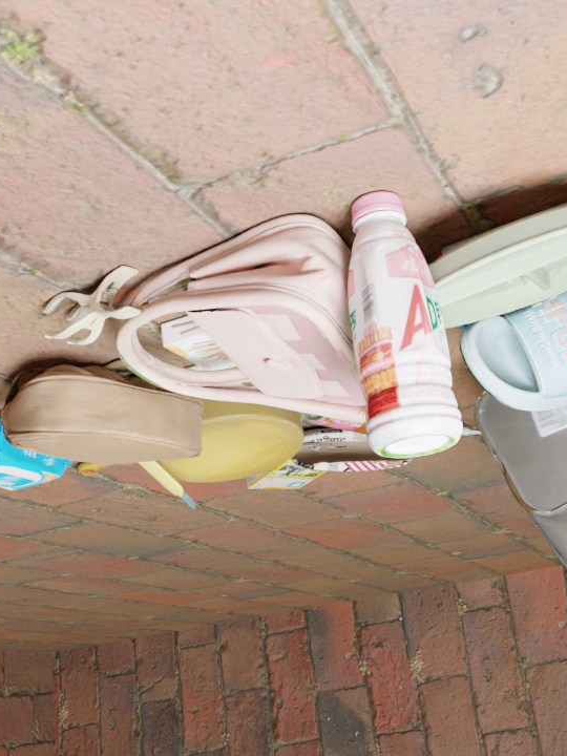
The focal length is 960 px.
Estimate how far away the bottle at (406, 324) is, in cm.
71.0
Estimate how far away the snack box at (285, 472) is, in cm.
138.6
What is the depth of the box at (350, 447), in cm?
126.9
